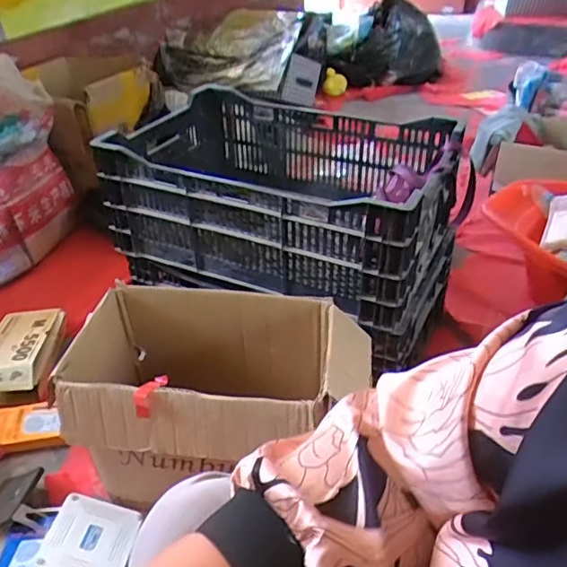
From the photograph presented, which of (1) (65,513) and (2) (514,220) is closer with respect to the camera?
(1) (65,513)

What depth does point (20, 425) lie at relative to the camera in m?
1.053

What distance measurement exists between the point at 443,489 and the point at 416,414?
0.044 metres

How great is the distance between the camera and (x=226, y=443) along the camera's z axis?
28.77 inches

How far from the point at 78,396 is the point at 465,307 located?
0.944 meters

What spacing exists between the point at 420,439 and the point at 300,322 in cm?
59.6

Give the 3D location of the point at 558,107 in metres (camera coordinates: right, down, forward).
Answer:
(0.899, -0.576, 1.792)

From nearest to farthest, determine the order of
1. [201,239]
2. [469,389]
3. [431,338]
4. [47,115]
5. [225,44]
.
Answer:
[469,389] < [201,239] < [431,338] < [47,115] < [225,44]

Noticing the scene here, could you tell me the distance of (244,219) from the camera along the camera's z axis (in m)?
0.962

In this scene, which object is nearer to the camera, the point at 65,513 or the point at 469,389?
the point at 469,389

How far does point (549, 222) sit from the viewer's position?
4.420 feet

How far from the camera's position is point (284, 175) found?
4.563 feet

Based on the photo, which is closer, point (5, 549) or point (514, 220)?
point (5, 549)

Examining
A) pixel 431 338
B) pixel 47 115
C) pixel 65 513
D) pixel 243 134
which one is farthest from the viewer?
pixel 47 115

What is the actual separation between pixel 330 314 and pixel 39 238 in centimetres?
113.1

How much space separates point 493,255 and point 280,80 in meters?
1.494

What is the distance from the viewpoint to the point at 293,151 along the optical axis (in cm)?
131.8

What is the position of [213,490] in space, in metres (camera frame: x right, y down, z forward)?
(-0.055, 0.161, 0.427)

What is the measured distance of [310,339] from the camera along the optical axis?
909 mm

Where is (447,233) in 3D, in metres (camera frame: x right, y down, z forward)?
(0.340, -0.103, 1.139)

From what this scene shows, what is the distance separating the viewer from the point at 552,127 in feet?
5.793

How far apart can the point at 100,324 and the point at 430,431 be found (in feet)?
2.356

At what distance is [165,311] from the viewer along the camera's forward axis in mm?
914
